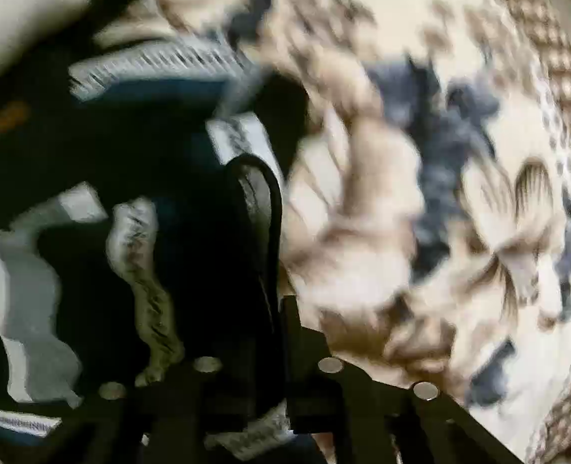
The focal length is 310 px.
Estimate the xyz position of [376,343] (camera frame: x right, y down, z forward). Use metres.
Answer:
(0.068, 0.082, 0.212)

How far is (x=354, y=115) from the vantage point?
20.1 centimetres

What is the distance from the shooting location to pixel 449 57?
0.196 m

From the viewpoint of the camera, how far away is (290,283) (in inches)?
8.21

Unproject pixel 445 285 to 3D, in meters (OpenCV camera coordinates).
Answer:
(0.121, 0.041, 0.208)

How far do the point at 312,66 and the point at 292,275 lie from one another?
149mm

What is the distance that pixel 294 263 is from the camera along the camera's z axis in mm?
208

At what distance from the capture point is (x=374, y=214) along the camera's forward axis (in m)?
0.206

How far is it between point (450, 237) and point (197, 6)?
27.2cm

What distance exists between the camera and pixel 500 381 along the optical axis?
214mm

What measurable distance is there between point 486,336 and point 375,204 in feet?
0.503

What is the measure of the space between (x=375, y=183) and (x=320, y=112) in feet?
0.203

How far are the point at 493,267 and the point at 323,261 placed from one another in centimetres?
14.2

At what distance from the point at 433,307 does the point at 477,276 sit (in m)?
0.044

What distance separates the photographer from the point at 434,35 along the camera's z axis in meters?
0.195

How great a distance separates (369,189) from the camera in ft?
0.672

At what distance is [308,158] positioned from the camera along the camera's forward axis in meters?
0.204

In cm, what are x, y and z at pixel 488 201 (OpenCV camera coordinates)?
(15.9, -2.2, 20.3)
